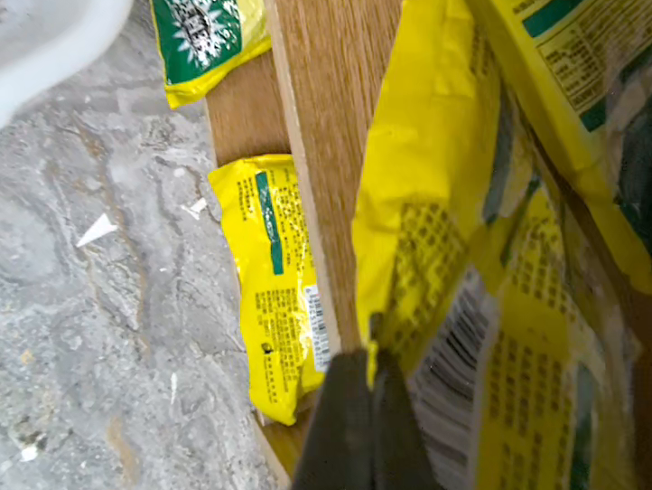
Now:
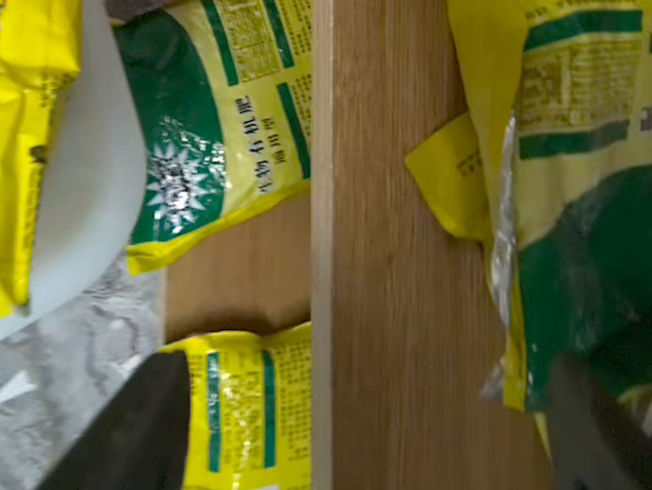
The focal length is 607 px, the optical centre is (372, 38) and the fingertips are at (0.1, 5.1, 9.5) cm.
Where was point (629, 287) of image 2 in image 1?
out of view
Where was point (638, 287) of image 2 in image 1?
out of view
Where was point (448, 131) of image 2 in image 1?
out of view
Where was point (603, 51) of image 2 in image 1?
out of view
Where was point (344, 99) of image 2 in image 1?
out of view
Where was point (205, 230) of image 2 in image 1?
[231, 62]
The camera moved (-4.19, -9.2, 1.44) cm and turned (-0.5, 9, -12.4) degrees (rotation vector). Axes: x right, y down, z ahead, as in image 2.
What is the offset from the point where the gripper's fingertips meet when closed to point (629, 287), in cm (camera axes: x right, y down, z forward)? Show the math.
In image 1: out of view, so can't triangulate
Estimated depth ≈ 16.1 cm
Right of the camera ≈ 6.9 cm
Down from the camera ≈ 6.2 cm
From the fingertips = (right, down, depth) − fingertips = (6.9, 6.2, 16.1) − (0.1, 5.1, 9.5) = (6.8, 1.1, 6.6) cm
Between the fingers? no
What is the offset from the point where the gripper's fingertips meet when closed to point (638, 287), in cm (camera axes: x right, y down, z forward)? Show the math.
In image 1: out of view, so can't triangulate
Estimated depth ≈ 16.2 cm
Right of the camera ≈ 7.1 cm
Down from the camera ≈ 6.2 cm
From the fingertips = (right, down, depth) − fingertips = (7.1, 6.2, 16.2) − (0.1, 5.1, 9.5) = (7.0, 1.1, 6.7) cm
Between the fingers? no
